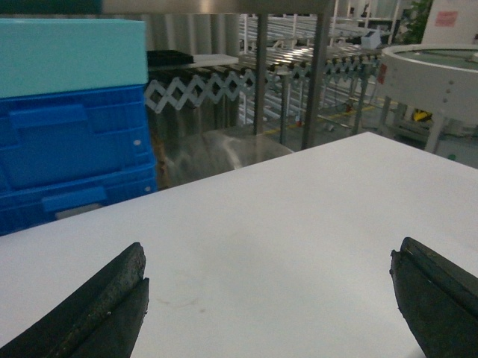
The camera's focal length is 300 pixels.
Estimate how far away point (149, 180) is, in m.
0.64
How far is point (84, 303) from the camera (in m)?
0.07
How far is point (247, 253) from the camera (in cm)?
47.8
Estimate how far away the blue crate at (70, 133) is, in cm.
54.5
